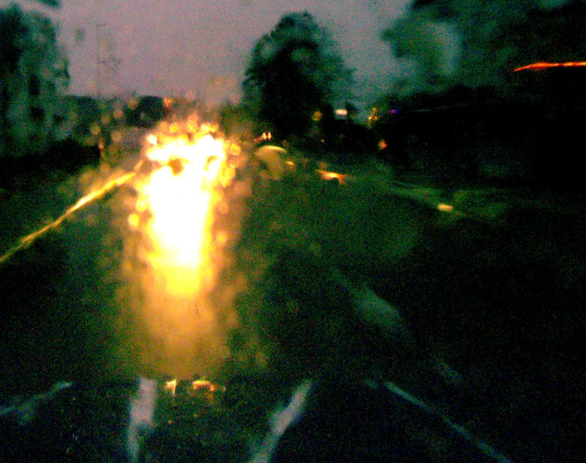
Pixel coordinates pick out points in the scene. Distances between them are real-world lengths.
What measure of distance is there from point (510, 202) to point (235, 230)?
7.00 m

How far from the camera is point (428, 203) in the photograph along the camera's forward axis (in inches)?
502

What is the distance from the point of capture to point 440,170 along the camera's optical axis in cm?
2184

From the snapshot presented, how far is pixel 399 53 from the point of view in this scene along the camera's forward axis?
35.6 m

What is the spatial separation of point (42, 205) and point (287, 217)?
586cm

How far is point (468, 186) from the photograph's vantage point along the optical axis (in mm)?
16403

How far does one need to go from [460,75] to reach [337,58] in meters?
31.2

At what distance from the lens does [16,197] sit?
42.4 ft

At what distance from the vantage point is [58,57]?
1218 inches

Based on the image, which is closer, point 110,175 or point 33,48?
point 110,175

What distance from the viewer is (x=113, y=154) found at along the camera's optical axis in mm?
28710

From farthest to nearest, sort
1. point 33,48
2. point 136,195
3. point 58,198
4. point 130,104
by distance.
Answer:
point 130,104, point 33,48, point 136,195, point 58,198

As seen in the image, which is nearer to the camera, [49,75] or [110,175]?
[110,175]

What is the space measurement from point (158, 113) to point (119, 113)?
620 centimetres

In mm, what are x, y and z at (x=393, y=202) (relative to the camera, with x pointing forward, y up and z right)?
(14460, 848, 2614)

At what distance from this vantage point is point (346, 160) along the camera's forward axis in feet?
100

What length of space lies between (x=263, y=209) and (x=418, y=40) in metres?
27.9

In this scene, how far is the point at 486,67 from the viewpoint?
27.1 meters

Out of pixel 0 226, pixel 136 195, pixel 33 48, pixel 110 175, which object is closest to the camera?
pixel 0 226

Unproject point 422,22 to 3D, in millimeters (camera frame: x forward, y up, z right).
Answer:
(33092, 13768, 8382)

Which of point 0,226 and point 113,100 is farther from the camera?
point 113,100

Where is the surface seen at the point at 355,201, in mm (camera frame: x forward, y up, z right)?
(13278, 809, 1511)

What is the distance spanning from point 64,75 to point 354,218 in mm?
31350
